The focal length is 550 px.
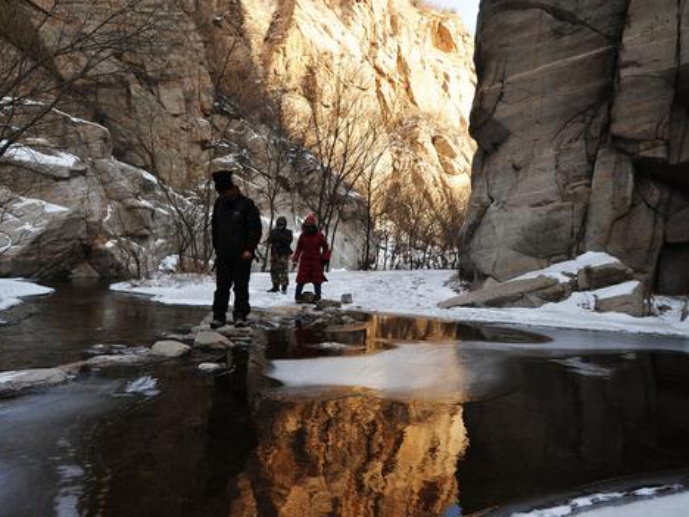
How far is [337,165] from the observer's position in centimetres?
3196

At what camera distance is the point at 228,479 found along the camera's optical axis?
101 inches

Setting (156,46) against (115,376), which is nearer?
(115,376)

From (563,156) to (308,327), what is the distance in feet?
31.7

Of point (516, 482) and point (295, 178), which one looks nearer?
point (516, 482)

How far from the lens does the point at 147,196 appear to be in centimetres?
3159

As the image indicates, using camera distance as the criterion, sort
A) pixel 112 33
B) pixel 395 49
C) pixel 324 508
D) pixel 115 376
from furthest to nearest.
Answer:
pixel 395 49 > pixel 112 33 > pixel 115 376 > pixel 324 508

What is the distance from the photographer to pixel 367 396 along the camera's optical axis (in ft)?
13.9

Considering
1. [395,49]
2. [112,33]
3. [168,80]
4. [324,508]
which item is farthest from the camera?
[395,49]

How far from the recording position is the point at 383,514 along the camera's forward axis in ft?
7.54

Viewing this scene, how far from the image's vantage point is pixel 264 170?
1505 inches

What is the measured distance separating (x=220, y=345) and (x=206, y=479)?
3.72 meters

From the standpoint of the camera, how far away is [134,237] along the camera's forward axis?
30.0m

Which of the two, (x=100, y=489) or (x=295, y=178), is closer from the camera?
(x=100, y=489)

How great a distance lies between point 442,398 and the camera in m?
4.31

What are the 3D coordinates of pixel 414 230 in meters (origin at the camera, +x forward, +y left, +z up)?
(33.95, -4.27, 1.71)

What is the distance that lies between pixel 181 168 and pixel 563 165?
27428 mm

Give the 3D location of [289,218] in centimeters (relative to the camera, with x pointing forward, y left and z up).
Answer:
(3816, 387, 277)

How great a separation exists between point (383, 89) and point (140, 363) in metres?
55.0

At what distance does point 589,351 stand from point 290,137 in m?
28.4

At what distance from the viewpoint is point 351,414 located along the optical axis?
3.74m

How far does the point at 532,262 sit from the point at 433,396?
10737 mm

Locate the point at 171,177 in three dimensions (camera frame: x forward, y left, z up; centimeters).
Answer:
(3547, 1133, 529)
